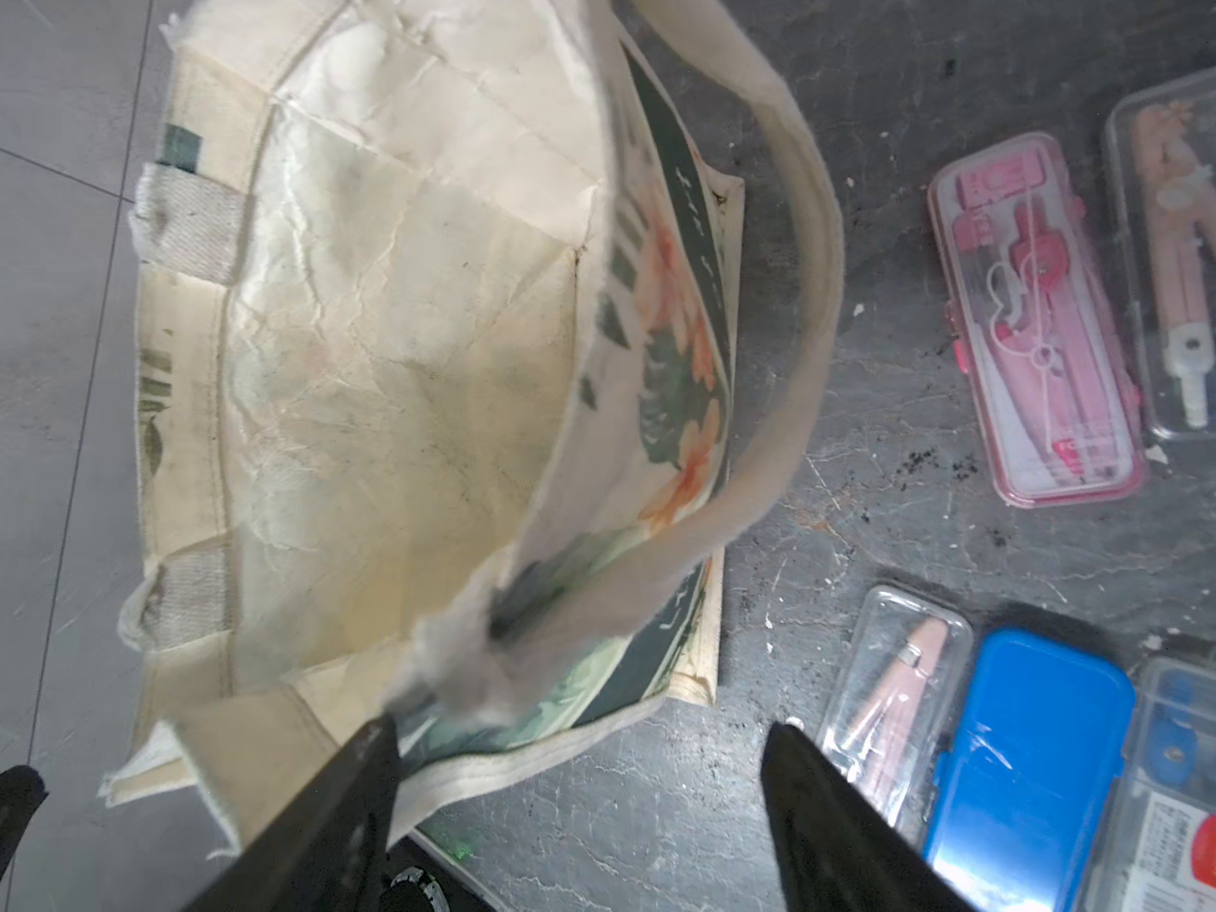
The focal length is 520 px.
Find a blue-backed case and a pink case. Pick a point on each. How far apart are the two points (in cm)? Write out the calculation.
Blue-backed case: pixel (1027, 772), depth ≈ 22.6 cm
Pink case: pixel (1038, 348), depth ≈ 24.1 cm
Difference in the image plane ≈ 17.6 cm
Depth difference = 24.1 - 22.6 = 1.5 cm
Total distance = sqrt(difference in the image plane^2 + depth difference^2) = sqrt(17.6^2 + 1.5^2) = 17.7 cm
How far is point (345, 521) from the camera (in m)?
0.257
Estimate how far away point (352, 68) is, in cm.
19.0
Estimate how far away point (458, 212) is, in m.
0.271
